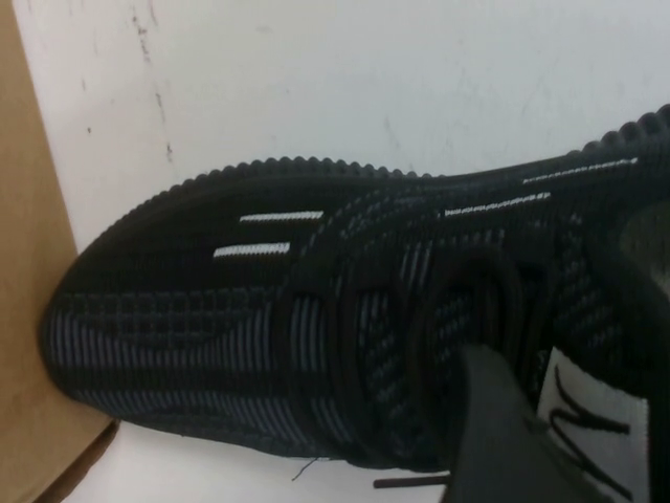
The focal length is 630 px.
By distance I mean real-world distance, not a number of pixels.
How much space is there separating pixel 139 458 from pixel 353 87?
0.597 feet

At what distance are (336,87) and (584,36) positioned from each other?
0.084m

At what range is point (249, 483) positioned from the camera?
0.900 feet

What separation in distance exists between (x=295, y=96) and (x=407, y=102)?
0.041 metres

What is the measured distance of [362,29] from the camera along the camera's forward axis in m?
0.221

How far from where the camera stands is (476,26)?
215 mm

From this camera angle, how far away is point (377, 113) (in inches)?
8.98

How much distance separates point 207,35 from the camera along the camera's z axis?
22.8 cm

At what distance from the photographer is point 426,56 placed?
22.0 centimetres

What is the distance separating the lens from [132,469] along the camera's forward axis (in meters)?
0.280

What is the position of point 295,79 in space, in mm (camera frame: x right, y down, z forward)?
(-13, -65, 229)

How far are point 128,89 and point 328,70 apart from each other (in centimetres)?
7.8

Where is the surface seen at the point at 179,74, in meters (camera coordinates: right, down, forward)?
(-0.056, -0.068, 0.235)

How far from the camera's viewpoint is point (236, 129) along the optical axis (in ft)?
0.775

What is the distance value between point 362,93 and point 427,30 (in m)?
0.030

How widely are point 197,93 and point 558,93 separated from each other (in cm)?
12.8

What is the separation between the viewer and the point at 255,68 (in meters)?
0.229

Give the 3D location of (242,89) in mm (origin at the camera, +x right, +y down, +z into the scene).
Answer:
(-32, -62, 232)
